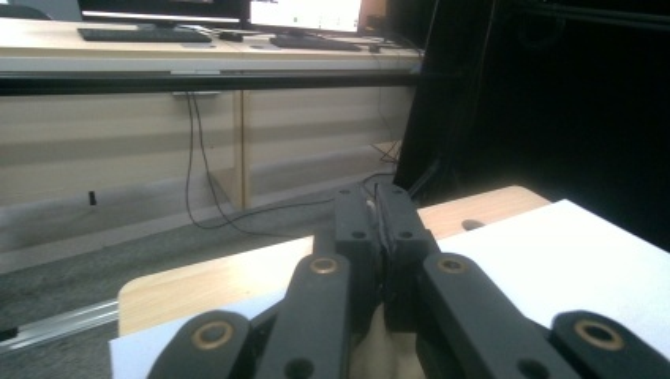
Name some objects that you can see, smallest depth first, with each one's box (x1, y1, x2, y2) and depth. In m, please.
- wooden desk: [119, 186, 548, 336], 0.389 m
- wooden desk: [0, 19, 419, 207], 1.082 m
- black keyboard: [77, 28, 212, 43], 1.254 m
- black cable: [185, 93, 295, 238], 1.256 m
- black cable: [517, 14, 566, 51], 1.375 m
- black keyboard: [270, 35, 362, 51], 1.541 m

